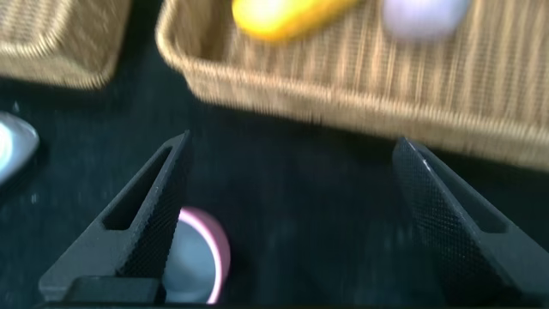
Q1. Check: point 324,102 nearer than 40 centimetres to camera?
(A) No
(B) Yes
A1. (B)

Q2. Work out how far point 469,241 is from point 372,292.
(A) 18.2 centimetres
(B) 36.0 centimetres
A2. (A)

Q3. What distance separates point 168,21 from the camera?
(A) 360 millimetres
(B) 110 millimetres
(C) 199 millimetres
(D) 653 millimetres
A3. (C)

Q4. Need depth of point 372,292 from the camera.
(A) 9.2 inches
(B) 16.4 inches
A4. (A)

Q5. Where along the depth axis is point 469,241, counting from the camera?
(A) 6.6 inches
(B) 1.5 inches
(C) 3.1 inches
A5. (C)

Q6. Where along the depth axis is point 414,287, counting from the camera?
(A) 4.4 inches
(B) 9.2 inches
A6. (B)

